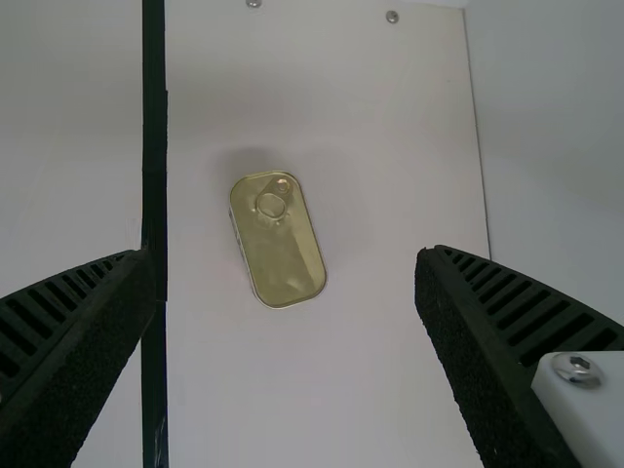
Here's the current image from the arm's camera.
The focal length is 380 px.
### Can you tell how far the spot at [13, 144] is from the camera? Give it in meters. Return JSON.
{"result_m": 0.293}

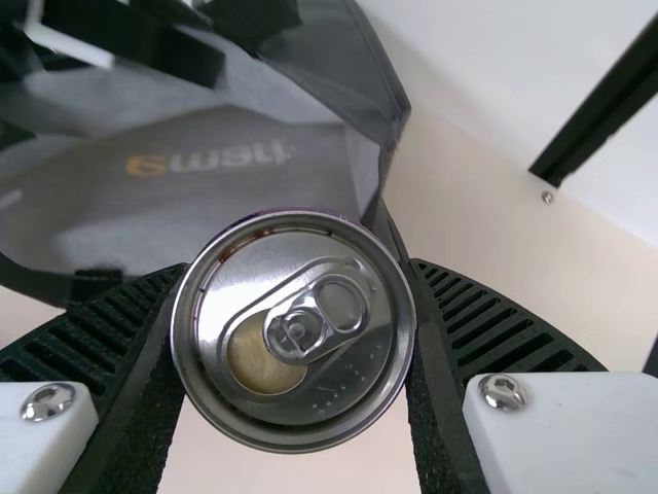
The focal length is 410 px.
### Can you tell how far the spot at [467, 85] is from the camera? Give it in meters. Return JSON.
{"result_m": 0.445}

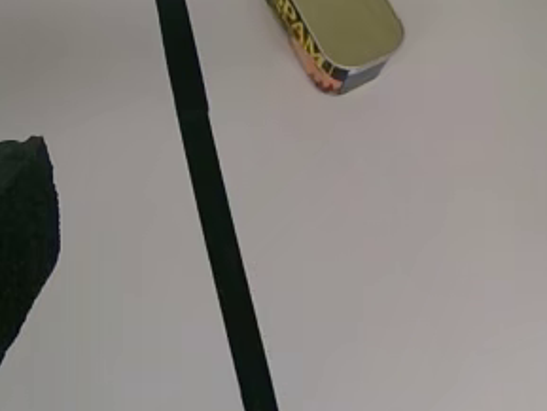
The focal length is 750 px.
### Can you tell how far the spot at [449, 124] is from the camera? Give it in meters. Return JSON.
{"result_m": 0.481}

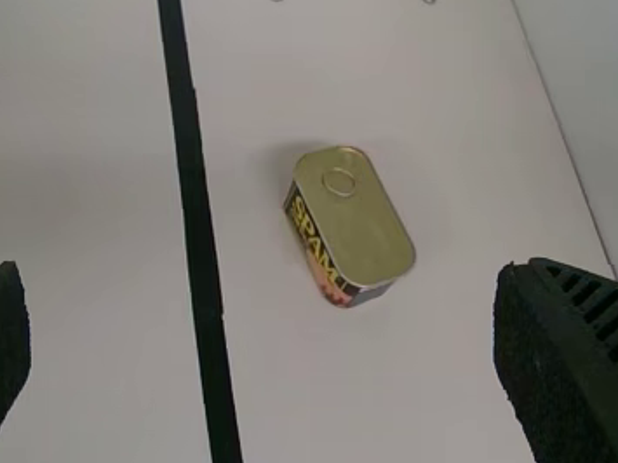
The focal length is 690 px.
### Can you tell how far the spot at [608, 218] is from the camera? Give it in meters. Return JSON.
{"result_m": 0.535}

